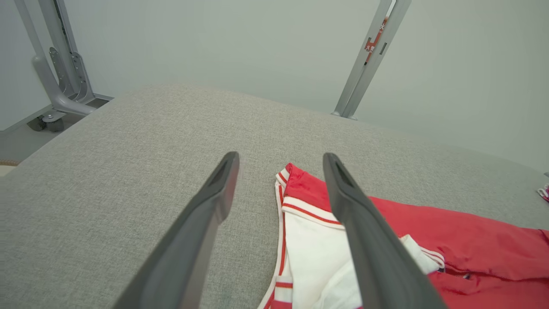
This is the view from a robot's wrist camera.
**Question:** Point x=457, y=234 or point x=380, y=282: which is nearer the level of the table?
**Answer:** point x=457, y=234

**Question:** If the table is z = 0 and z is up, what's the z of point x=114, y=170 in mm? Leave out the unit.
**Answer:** 0

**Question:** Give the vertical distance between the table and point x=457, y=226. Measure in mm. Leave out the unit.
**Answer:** 21

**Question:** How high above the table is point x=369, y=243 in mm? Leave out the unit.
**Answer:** 153

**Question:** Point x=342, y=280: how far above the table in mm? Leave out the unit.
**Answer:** 18

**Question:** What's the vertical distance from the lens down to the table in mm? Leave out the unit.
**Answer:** 211

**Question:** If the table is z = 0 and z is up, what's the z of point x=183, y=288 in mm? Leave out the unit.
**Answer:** 143

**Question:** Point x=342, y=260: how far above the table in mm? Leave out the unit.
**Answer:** 15

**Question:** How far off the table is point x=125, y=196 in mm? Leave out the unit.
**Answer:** 0

